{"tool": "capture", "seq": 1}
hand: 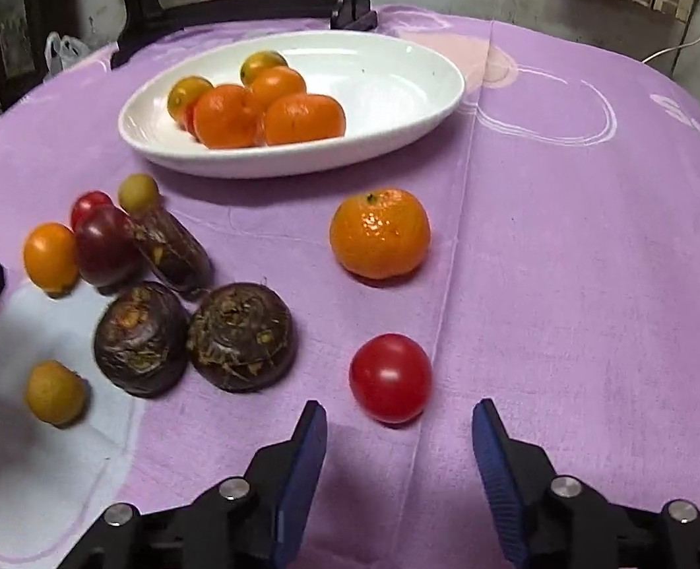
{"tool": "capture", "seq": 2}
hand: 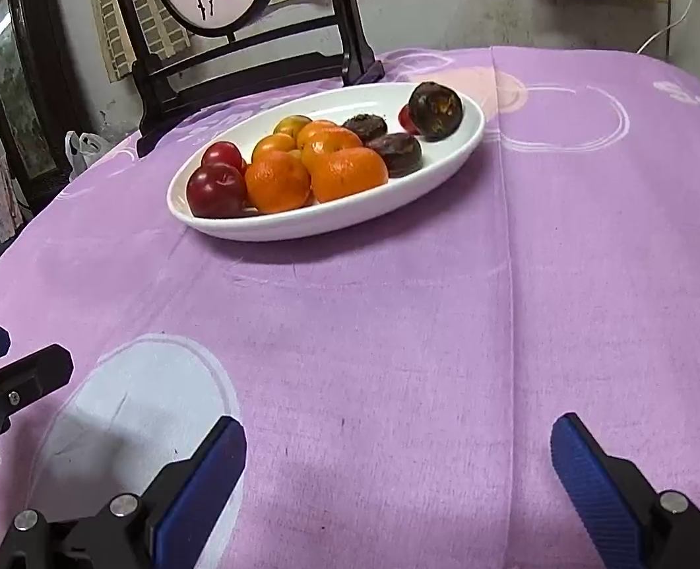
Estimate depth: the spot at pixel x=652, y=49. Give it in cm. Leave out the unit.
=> 68.5
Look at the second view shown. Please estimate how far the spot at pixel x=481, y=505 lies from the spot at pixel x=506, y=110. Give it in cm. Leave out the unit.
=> 31.9
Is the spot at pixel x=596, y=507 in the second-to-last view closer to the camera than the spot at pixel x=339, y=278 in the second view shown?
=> yep
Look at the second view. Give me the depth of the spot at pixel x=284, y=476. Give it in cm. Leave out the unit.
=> 14.4
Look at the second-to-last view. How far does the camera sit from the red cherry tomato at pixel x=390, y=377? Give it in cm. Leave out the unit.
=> 12.4
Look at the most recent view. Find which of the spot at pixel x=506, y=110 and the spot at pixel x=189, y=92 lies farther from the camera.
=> spot at pixel x=189, y=92
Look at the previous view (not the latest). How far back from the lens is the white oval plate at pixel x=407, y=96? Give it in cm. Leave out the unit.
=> 29.0
